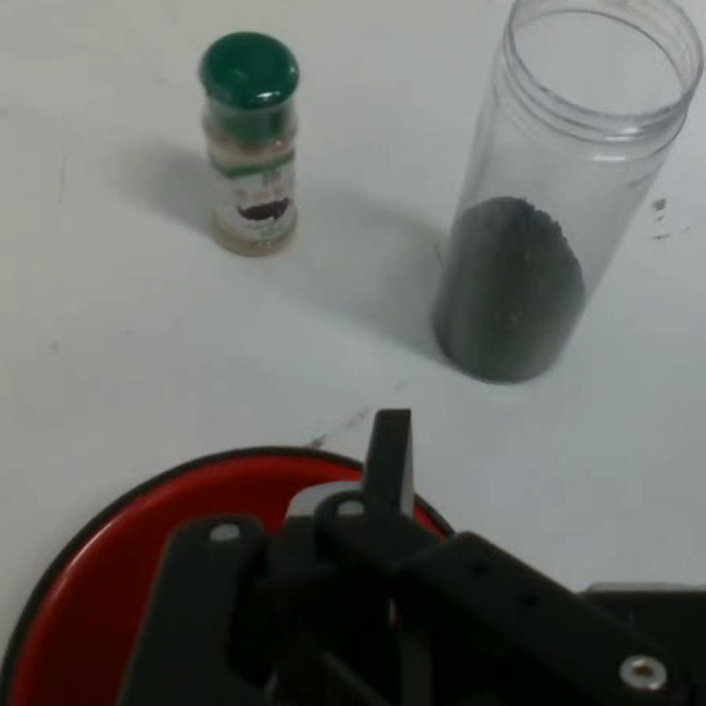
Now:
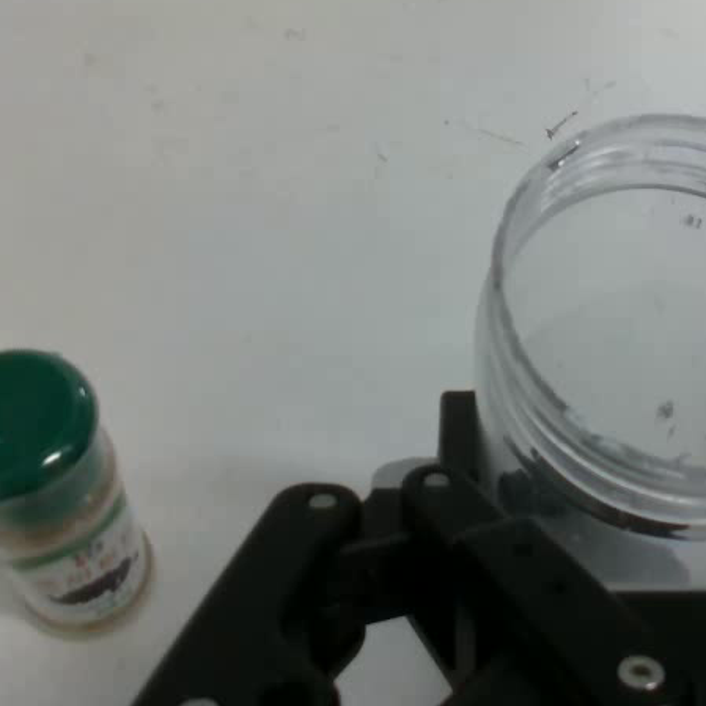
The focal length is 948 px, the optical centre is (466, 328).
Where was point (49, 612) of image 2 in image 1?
[231, 224]
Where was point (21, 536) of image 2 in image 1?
[237, 145]
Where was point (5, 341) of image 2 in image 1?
hidden
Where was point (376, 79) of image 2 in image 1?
out of view
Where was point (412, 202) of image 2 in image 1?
hidden
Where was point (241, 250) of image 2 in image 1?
[382, 45]
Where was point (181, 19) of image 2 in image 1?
out of view
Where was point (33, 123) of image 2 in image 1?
out of view
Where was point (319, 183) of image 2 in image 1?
[445, 10]
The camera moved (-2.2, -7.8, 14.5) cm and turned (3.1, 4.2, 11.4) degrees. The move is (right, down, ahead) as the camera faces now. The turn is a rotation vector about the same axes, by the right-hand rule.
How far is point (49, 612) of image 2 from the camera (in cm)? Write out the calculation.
In image 1: (231, 224)
Lens distortion: small
With the camera's turn undone = (231, 224) rotated by (-3.1, -4.2, -11.4) degrees = (146, 330)
Parallax in y = 330 - 612 = -282 px
Pixels from centre = 330 - 328 = 2 px
Depth = (focal length * move down - pixels from centre * move ahead) / parallax = (948 * (-7.8) - 2 * 14.5) / (-282) = (-7394.4 - 29) / (-282) = -7423.4 / (-282) = 26.3 cm
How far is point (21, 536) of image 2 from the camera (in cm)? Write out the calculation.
In image 1: (237, 145)
Lens distortion: small
With the camera's turn undone = (237, 145) rotated by (-3.1, -4.2, -11.4) degrees = (137, 250)
Parallax in y = 250 - 536 = -286 px
Pixels from centre = 250 - 328 = -78 px
Depth = (focal length * move down - pixels from centre * move ahead) / parallax = (948 * (-7.8) - (-78) * 14.5) / (-286) = (-7394.4 - (-1131)) / (-286) = -6263.4 / (-286) = 21.9 cm
